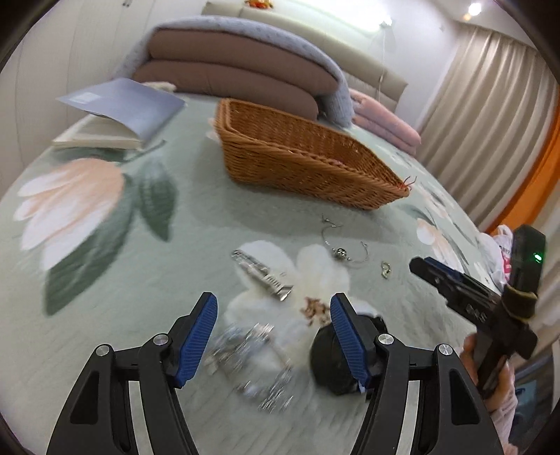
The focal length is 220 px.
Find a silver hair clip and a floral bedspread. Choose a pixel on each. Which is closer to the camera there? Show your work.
Silver hair clip: pixel (255, 269), depth ≈ 17.2 cm
Floral bedspread: pixel (113, 242), depth ≈ 13.8 cm
Comparison: 13.8 < 17.2
Closer: floral bedspread
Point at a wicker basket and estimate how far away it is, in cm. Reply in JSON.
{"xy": [271, 147], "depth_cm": 18.6}
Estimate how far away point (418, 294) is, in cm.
22.4
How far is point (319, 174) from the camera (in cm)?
23.4
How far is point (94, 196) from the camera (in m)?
0.156
